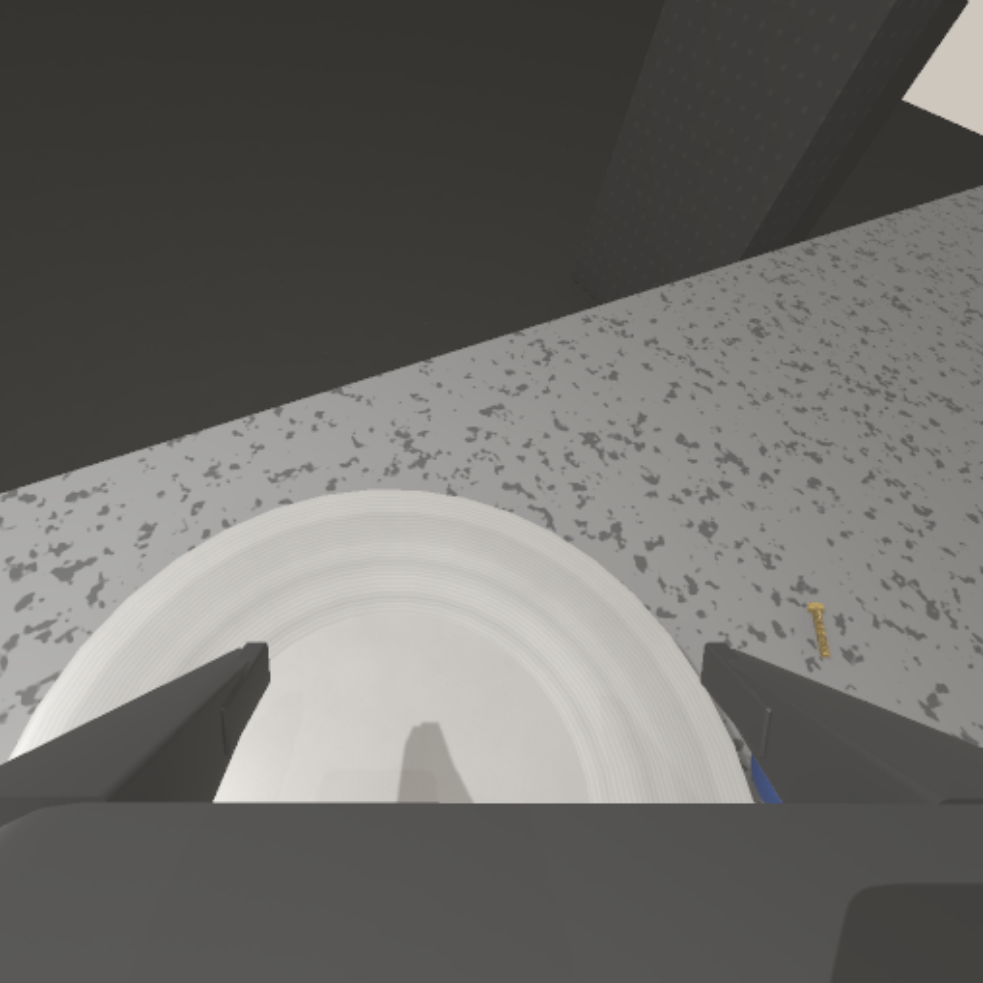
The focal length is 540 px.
the bolt forward distance from tips along the approach axis = 11.5 centimetres.
the bolt left/right of gripper = Right.
side offset from the fingertips to the surface at (165, 609) = Left: 11.8 centimetres.
the surface at (68, 537) sideways distance from gripper = Left: 17.8 centimetres.
